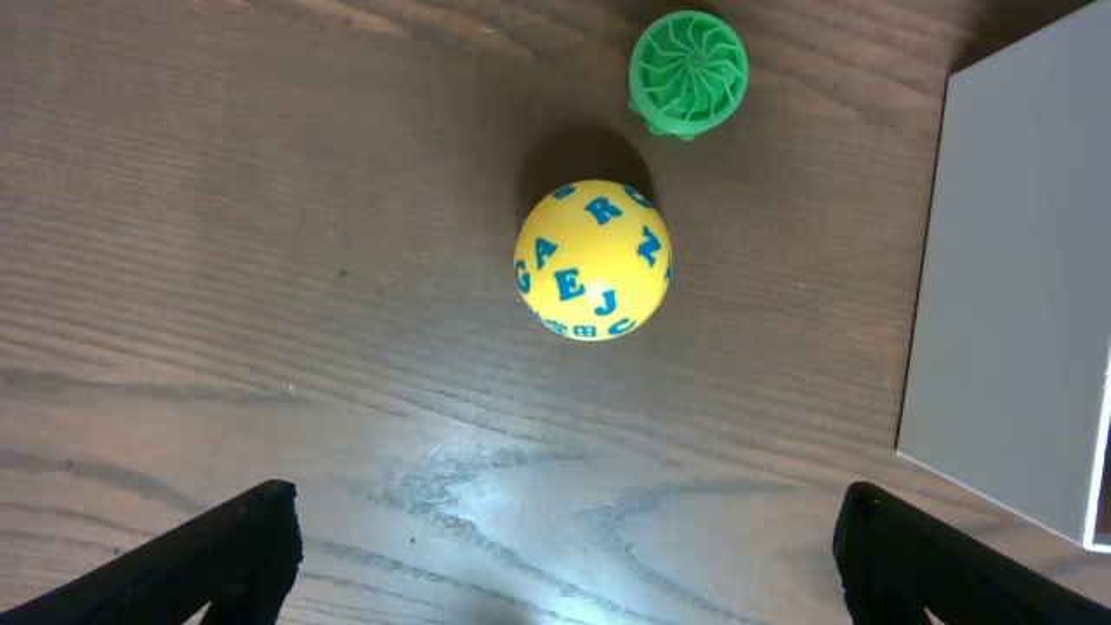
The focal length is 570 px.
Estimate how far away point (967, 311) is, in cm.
23.8
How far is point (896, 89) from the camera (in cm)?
26.9
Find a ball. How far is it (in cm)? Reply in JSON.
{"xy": [592, 259], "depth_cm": 20.8}
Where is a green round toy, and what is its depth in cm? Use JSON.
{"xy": [688, 66], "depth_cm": 24.1}
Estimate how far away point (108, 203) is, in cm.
26.6
